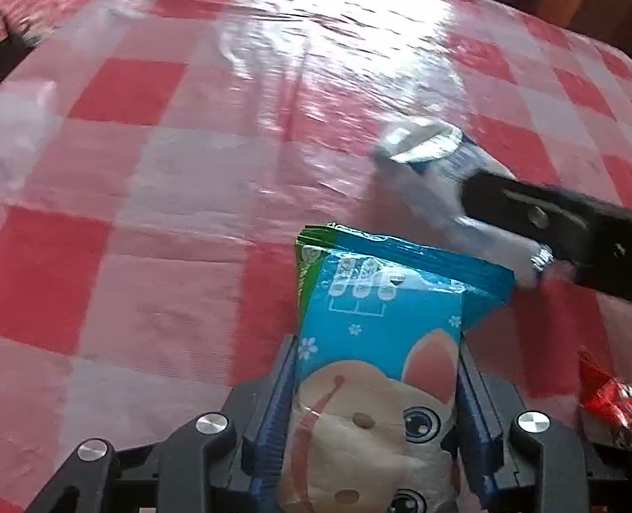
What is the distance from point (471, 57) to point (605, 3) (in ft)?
4.29

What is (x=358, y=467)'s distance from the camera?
0.296 feet

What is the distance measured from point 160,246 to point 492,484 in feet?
0.44

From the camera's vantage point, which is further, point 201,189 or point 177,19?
point 177,19

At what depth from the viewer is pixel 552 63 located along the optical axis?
0.31m

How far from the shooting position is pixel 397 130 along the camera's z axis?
18.0 centimetres

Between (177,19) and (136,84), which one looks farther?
(177,19)

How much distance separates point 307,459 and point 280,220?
98mm

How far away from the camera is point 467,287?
0.12 metres

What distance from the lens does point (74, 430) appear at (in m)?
0.11

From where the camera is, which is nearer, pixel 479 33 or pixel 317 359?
pixel 317 359

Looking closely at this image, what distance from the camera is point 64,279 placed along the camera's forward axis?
13.8cm

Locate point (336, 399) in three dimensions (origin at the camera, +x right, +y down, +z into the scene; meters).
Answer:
(0.004, 0.036, 0.101)

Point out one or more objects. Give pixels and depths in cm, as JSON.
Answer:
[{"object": "blue cartoon snack packet", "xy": [380, 407], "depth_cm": 9.8}, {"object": "checked tablecloth", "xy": [109, 218], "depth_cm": 15.4}]

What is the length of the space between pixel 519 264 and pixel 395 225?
5.5cm

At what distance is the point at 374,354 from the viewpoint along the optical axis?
0.340 feet

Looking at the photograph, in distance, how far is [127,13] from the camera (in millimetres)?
234

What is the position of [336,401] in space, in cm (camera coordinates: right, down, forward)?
(0.5, 3.6, 10.0)
